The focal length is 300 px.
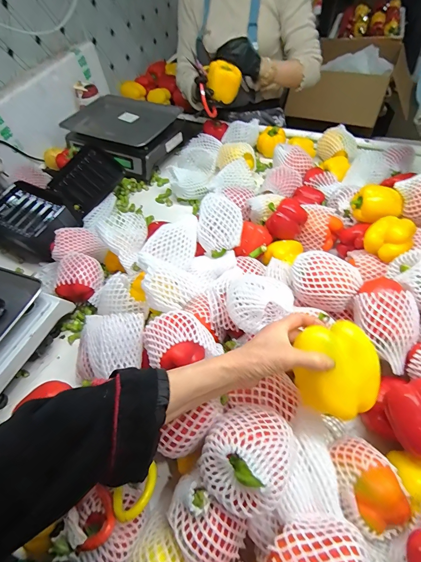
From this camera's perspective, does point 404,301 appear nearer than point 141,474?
No

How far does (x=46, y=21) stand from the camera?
3.078ft

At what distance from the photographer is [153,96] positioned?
1.175 m

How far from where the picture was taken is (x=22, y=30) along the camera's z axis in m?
0.885

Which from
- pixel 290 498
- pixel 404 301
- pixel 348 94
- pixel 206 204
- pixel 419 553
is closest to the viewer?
pixel 419 553

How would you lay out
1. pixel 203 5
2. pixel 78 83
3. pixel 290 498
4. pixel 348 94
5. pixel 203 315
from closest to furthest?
1. pixel 290 498
2. pixel 203 315
3. pixel 203 5
4. pixel 78 83
5. pixel 348 94

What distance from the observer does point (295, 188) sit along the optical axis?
733mm

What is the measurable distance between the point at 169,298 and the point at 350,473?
33.0 centimetres

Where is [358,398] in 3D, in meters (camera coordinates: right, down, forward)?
(0.166, 0.131, 0.334)

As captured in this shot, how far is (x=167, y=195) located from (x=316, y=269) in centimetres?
52.9

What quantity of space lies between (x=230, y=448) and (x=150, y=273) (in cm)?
27.1

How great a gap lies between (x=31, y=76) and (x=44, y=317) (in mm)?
791

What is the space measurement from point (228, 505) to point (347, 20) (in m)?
2.679

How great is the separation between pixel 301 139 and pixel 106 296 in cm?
71.9

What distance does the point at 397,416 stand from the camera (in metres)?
0.378

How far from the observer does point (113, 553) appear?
34.1 centimetres

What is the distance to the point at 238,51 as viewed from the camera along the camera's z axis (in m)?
0.769

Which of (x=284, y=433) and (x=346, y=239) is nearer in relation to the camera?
(x=284, y=433)

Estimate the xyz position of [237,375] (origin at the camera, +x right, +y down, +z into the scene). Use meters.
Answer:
(0.030, 0.104, 0.330)

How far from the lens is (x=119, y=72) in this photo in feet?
4.088

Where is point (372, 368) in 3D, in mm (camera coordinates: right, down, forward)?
(184, 99, 340)

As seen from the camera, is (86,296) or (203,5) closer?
(86,296)

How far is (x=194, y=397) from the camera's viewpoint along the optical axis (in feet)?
1.073
